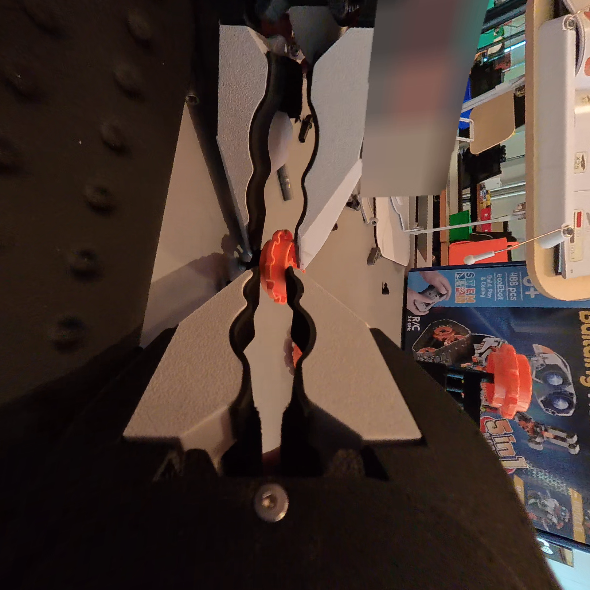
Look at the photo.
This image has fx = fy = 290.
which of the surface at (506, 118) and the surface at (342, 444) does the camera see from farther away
Of the surface at (506, 118) and the surface at (342, 444), the one farther from the camera is the surface at (506, 118).

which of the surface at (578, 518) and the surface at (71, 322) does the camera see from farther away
Of the surface at (578, 518) and the surface at (71, 322), the one farther from the camera is the surface at (578, 518).

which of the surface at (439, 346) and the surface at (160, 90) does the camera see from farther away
Of the surface at (439, 346) and the surface at (160, 90), the one farther from the camera is the surface at (439, 346).

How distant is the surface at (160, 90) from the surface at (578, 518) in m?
The direct distance between the surface at (578, 518) and the surface at (160, 90) works out to 0.512 m.

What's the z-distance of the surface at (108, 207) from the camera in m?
The depth of the surface at (108, 207) is 0.092 m.

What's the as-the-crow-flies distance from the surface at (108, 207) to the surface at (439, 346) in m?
Between the surface at (108, 207) and the surface at (439, 346), the distance is 0.444 m.

